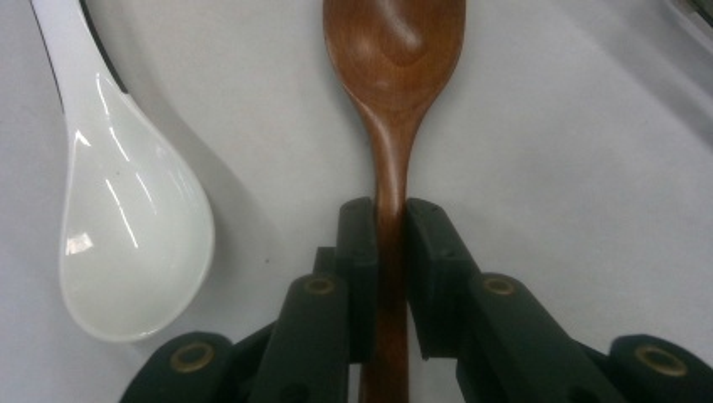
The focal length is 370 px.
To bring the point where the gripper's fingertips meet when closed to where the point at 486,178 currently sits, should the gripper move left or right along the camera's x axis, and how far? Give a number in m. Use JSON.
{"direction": "right", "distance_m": 0.032}

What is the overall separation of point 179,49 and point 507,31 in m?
0.106

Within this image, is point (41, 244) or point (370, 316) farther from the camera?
point (41, 244)

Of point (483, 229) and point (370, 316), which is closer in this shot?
point (370, 316)

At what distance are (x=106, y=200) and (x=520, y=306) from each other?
0.110 m

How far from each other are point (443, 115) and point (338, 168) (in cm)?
3.7

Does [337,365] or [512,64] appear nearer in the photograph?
[337,365]

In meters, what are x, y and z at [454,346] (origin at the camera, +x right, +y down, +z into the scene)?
(0.019, 0.028, 0.071)

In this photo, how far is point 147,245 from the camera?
105 millimetres

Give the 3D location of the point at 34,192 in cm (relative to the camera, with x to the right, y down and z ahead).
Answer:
(-10.2, -0.3, 11.5)

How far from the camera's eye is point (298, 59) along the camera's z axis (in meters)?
0.118

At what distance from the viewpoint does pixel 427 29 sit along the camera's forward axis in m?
0.086

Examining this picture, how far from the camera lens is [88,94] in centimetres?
10.5

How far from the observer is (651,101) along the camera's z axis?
115 mm

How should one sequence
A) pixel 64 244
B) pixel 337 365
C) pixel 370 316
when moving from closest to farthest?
1. pixel 337 365
2. pixel 370 316
3. pixel 64 244

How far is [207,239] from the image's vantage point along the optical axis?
4.02 inches

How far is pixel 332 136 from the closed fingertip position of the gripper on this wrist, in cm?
3.2

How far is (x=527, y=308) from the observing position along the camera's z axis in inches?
2.38

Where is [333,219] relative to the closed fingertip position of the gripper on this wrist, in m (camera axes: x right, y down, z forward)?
(-0.016, -0.001, 0.001)

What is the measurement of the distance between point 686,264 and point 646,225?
1.6 cm

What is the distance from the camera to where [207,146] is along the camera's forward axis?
0.380 ft

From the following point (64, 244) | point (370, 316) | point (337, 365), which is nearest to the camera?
point (337, 365)

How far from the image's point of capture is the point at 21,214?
11.5 cm

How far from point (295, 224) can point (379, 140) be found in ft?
0.136

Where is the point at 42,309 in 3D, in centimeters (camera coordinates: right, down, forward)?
(-9.7, 3.4, 11.2)

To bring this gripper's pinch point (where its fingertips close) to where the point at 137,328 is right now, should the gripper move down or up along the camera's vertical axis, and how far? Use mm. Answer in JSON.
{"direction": "down", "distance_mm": 25}

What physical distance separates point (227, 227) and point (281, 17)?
0.070m
